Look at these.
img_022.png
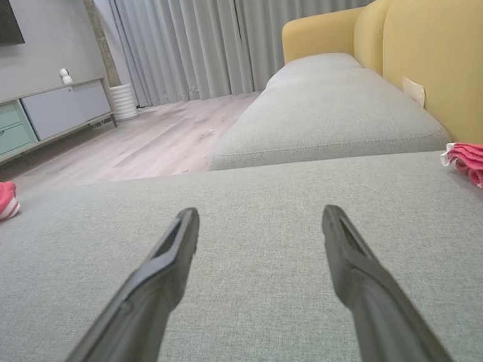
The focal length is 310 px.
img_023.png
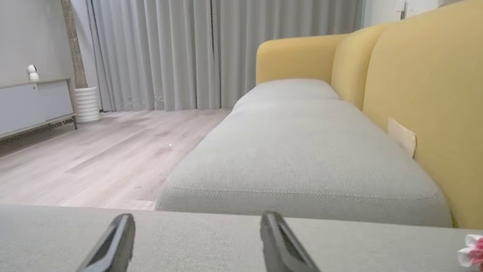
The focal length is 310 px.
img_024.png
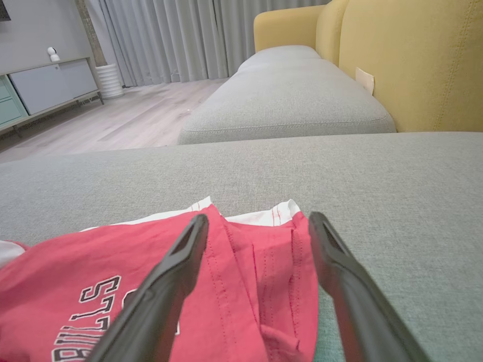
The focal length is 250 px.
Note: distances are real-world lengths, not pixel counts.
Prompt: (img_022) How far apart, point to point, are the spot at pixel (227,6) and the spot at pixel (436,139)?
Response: About 3.575 metres apart.

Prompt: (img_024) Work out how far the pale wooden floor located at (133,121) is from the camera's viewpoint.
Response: It's 2.176 metres away.

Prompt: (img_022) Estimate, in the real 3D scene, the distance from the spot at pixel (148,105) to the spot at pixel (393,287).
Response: About 4.575 metres.

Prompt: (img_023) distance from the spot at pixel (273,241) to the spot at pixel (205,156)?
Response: approx 0.664 metres

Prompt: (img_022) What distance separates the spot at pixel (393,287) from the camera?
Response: The camera is 0.070 metres from the spot at pixel (393,287).

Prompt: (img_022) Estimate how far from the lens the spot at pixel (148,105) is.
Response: Roughly 4.321 metres.

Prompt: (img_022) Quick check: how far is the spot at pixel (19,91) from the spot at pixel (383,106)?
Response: Best guess: 2.970 metres.

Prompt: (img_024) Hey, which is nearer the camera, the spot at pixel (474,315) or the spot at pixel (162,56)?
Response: Closer: the spot at pixel (474,315)

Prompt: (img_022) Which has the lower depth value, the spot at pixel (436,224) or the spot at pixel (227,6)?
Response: That's the spot at pixel (436,224).

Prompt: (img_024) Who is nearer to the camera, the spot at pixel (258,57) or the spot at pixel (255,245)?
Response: I'd say the spot at pixel (255,245).

